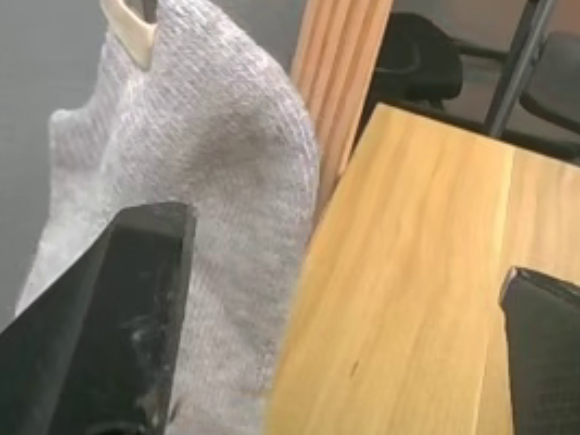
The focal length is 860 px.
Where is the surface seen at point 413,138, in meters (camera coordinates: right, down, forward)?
(0.077, -0.049, 0.534)

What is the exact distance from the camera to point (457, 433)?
34.8 centimetres

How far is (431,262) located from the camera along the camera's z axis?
436 millimetres

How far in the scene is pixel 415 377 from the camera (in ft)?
1.223

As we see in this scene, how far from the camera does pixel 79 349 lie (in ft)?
0.226

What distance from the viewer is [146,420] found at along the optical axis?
2.52 inches

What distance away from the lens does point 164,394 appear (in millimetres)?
68

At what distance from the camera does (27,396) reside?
0.065 metres

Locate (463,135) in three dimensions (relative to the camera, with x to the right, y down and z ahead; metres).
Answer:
(0.108, -0.051, 0.534)

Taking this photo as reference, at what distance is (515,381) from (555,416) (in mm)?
14

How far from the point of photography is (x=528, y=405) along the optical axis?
0.094 m

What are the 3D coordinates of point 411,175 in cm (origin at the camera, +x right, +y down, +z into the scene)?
(7.1, -2.5, 50.1)

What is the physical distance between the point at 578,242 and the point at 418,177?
99 millimetres

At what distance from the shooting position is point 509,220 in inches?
18.27
